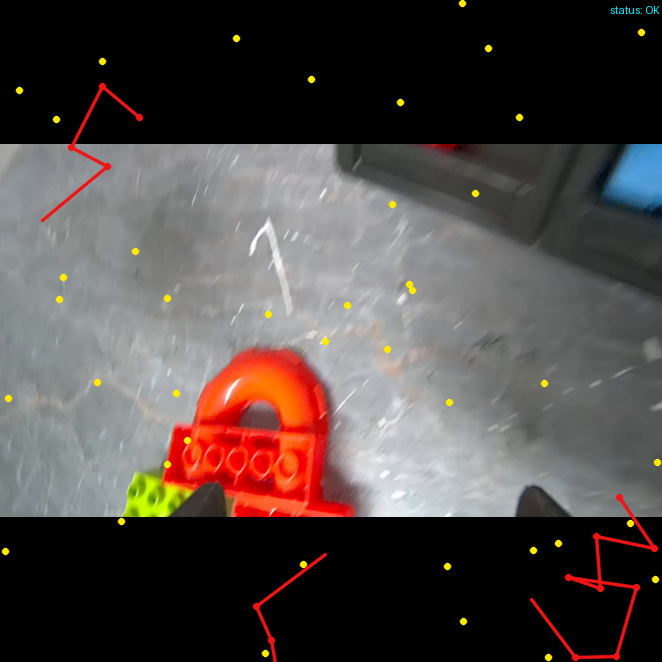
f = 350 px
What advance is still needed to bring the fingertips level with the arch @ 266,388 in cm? 10.7
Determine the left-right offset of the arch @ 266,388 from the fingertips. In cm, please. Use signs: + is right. -6.2
